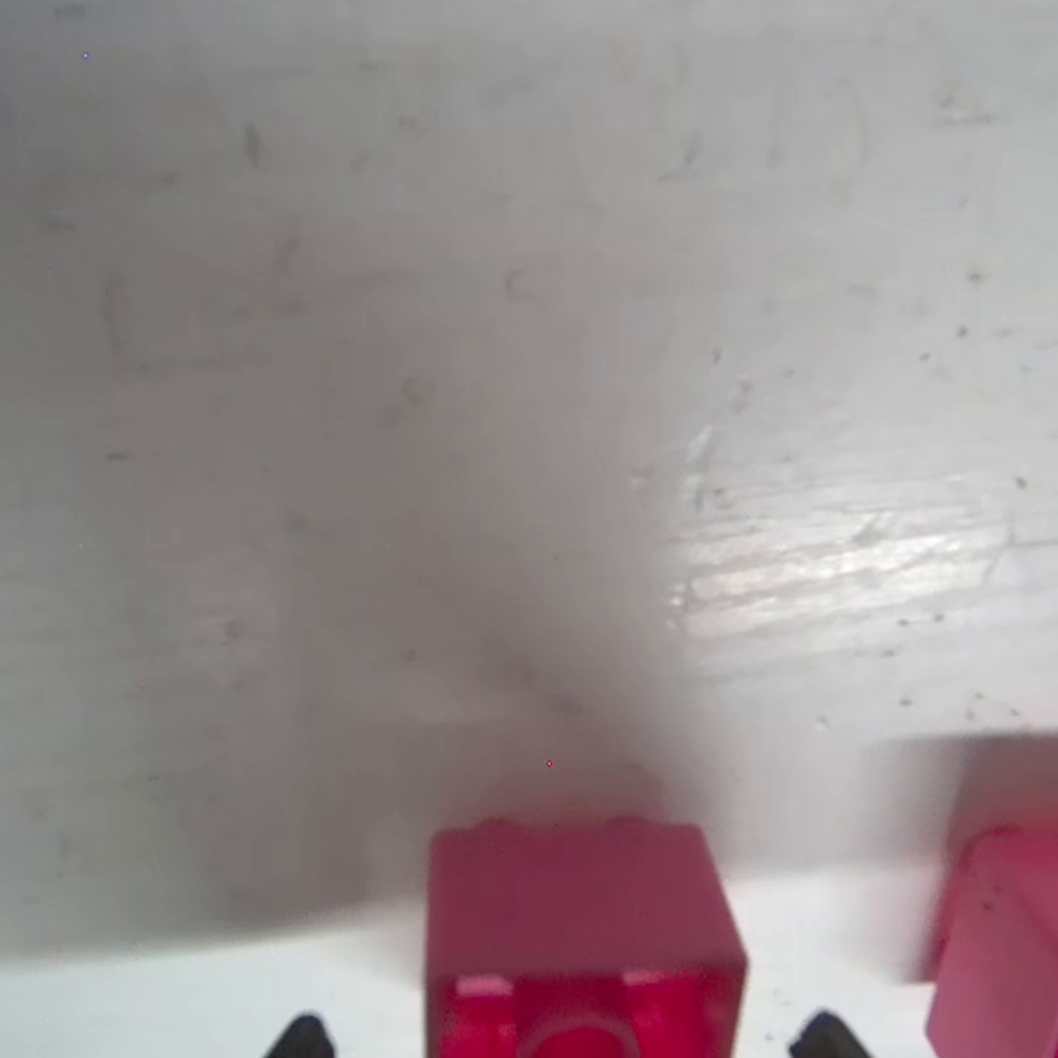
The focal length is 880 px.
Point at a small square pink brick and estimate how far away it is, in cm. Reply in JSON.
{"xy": [585, 958], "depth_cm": 9.0}
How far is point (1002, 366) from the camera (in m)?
0.091
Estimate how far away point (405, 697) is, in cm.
9.9
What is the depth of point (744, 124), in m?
0.080
